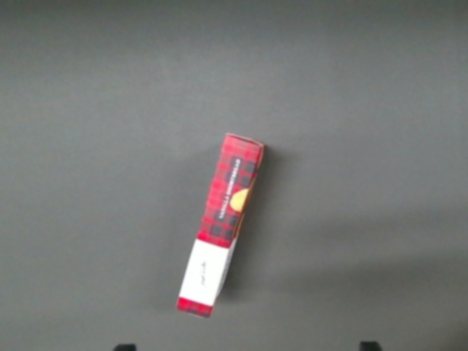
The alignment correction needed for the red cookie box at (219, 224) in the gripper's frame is 1.8 in to the left and 0.3 in up.
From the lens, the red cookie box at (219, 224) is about 16.6 in away.
